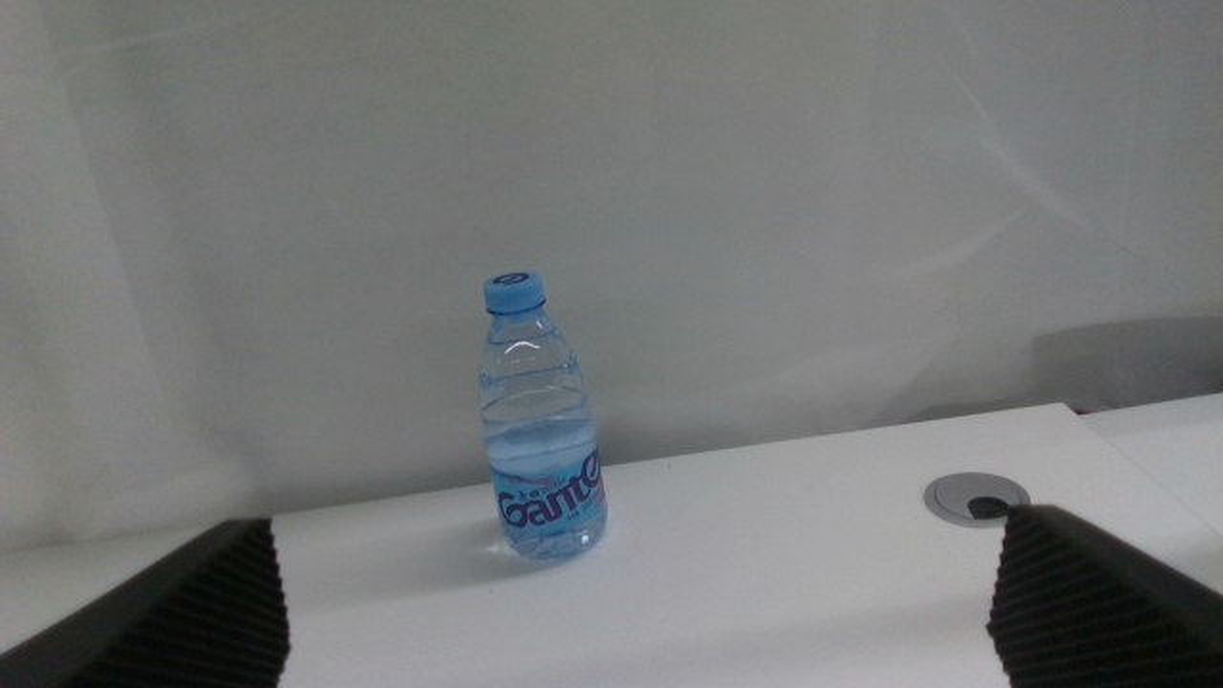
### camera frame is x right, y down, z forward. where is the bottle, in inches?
(-1.3, 2.1, 19.1)

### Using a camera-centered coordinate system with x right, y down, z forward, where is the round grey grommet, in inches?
(8.5, 3.4, 20.0)

